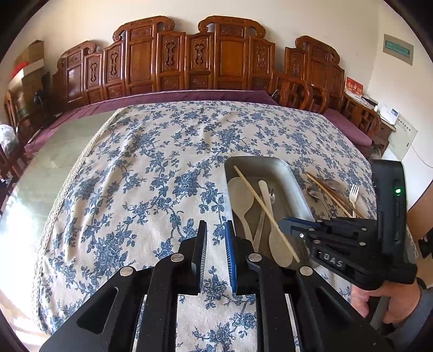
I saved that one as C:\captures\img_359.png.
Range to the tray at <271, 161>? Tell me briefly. About 0.303 m from the camera.
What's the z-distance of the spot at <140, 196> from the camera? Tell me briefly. Roughly 0.289 m.
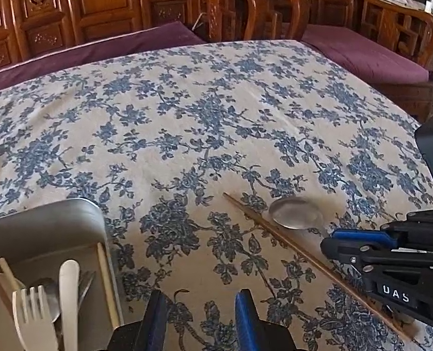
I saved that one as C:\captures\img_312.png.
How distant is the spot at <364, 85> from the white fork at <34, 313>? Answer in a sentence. That's roughly 0.602 m.
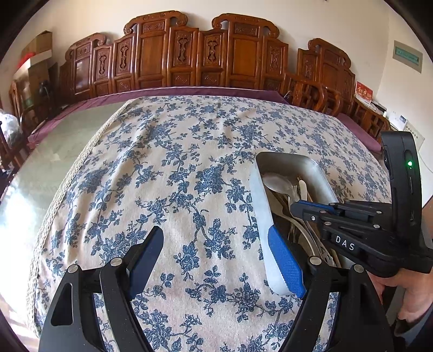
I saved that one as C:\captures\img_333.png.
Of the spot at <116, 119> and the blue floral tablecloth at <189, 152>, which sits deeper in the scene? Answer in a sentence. It would be the spot at <116, 119>.
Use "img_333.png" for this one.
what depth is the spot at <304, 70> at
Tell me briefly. 1.009 m, roughly.
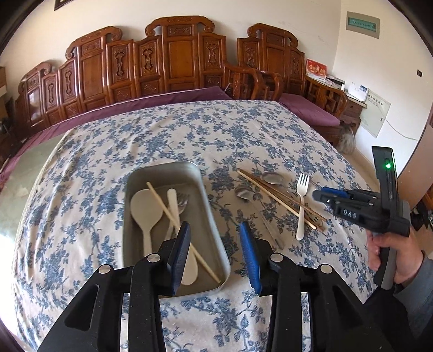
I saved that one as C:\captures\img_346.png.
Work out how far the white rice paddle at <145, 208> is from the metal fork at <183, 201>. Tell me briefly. Close to 0.067 m.
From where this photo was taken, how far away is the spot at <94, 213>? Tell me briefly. Estimated at 0.255 m.
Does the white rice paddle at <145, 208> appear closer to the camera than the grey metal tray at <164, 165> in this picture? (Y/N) Y
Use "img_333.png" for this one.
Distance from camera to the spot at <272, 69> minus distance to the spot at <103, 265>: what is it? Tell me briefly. Something like 0.861 m.
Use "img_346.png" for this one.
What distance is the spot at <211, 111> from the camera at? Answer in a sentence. The camera is 0.586 m from the spot at <211, 111>.
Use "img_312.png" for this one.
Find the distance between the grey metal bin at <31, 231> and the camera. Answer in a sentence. I'd estimate 0.212 m.
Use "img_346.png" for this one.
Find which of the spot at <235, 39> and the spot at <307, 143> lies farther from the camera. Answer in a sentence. The spot at <235, 39> is further away.
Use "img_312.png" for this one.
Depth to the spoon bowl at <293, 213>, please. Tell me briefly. 0.284 m.
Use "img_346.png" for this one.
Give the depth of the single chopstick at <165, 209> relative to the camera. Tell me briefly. About 0.247 m from the camera.
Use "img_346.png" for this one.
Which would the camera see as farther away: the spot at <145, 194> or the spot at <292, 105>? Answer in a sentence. My answer is the spot at <292, 105>.
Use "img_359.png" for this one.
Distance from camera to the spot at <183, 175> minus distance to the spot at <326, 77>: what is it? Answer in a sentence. I'd say -0.730 m.
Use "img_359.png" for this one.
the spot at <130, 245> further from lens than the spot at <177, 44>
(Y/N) N
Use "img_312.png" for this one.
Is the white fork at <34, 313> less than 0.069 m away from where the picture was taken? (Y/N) N
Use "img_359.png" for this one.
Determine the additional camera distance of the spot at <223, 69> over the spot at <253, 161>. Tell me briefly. 0.752 m, approximately.
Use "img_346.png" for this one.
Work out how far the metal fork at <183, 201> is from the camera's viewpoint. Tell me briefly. Close to 0.279 m.
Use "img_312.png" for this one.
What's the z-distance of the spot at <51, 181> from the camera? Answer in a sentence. It's 0.308 m away.
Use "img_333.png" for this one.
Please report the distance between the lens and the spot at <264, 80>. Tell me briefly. Maybe 1.076 m.
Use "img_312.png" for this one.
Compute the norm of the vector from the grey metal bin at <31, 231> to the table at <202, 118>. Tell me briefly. Somewhere around 0.255 m.
